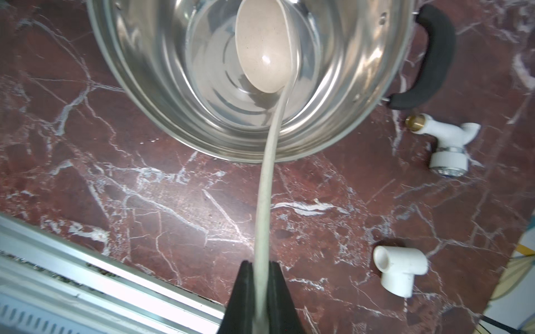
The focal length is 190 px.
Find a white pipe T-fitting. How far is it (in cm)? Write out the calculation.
Pixel: (401, 269)
Endpoints: (379, 270), (425, 274)
Span in pixels = sqrt((425 - 379)^2 + (274 - 270)^2) = 46 px
Actual span: about 6.4 cm
Distance from the camera = focal length * actual span / span in pixels = 190 * 6.4 / 46 = 26.4 cm
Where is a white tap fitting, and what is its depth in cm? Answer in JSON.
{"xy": [446, 145], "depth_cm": 27.6}
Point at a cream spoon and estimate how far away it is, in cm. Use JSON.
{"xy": [265, 51], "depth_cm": 20.3}
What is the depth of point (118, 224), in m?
0.268
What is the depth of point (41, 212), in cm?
25.9
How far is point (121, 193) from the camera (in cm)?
26.5
